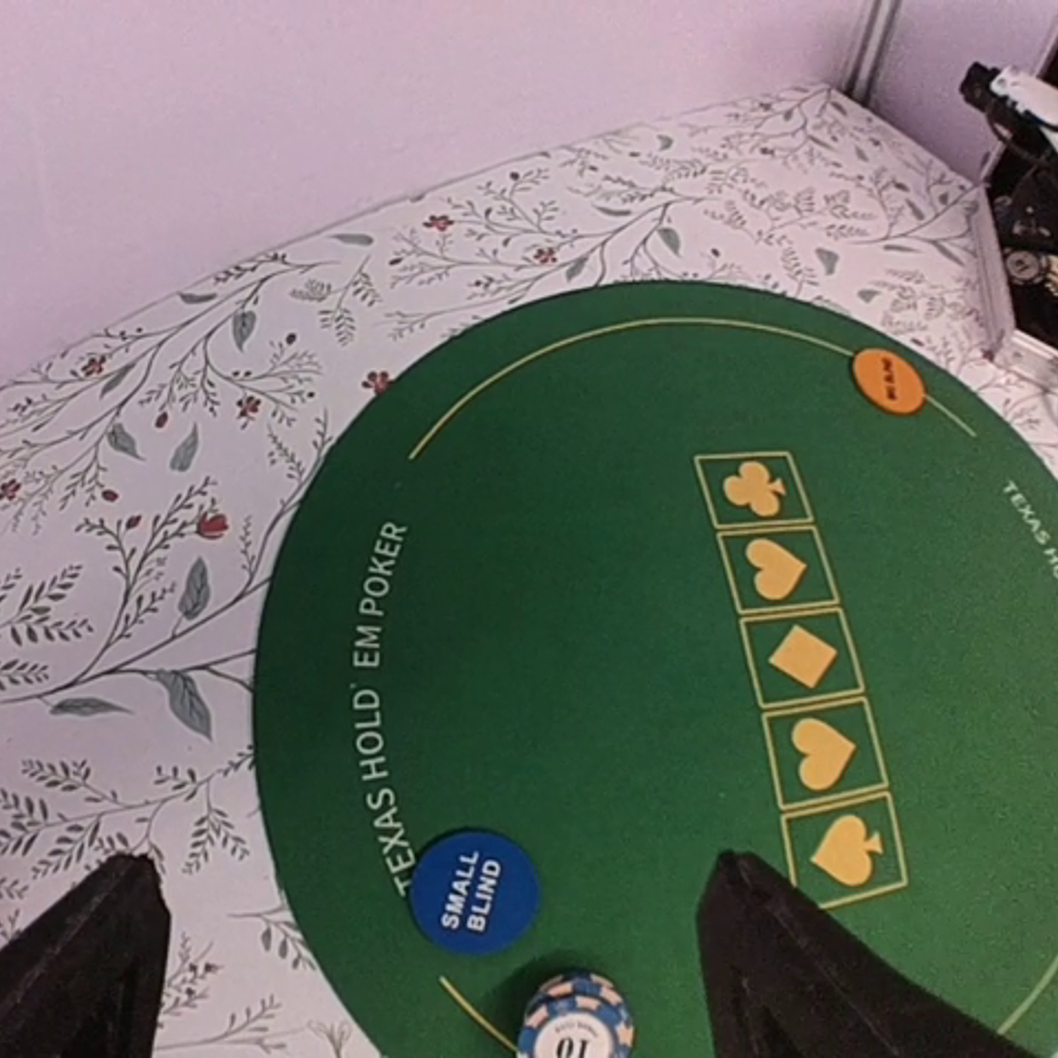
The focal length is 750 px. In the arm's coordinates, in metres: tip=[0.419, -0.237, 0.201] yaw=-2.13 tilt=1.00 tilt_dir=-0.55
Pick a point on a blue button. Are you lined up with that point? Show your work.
Blue button: at (472, 882)
Where the gripper would land if lowered vertically: (437, 925)
Offset right in the image ~ 0.013 m
Offset up in the image ~ 0.017 m
Image right, in the arm's axes = (cos(yaw), sin(yaw)) = (cos(-2.13), sin(-2.13)) = (-0.531, -0.848)
Image up, in the arm's axes = (-sin(yaw), cos(yaw)) = (0.848, -0.531)
Move = offset right * image right + offset up * image up = 0.013 * (-0.531, -0.848) + 0.017 * (0.848, -0.531) = (0.008, -0.020) m
New position = tip + move = (0.419, -0.237) + (0.008, -0.020) = (0.427, -0.257) m
Length of the move = sqrt(0.008**2 + (-0.020)**2) = 0.022 m
Lined up (within 0.02 m)? 0.022 >= 0.02, so no
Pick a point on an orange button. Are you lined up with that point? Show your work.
Orange button: at (884, 375)
Where the gripper would land if lowered vertically: (437, 925)
Offset right in the image ~ 0.270 m
Offset up in the image ~ 0.275 m
Image right, in the arm's axes = (cos(yaw), sin(yaw)) = (cos(-2.13), sin(-2.13)) = (-0.531, -0.848)
Image up, in the arm's axes = (-sin(yaw), cos(yaw)) = (0.848, -0.531)
Move = offset right * image right + offset up * image up = 0.270 * (-0.531, -0.848) + 0.275 * (0.848, -0.531) = (0.090, -0.375) m
New position = tip + move = (0.419, -0.237) + (0.090, -0.375) = (0.509, -0.612) m
Length of the move = sqrt(0.090**2 + (-0.375)**2) = 0.386 m
Lined up (within 0.02 m)? 0.386 >= 0.02, so no
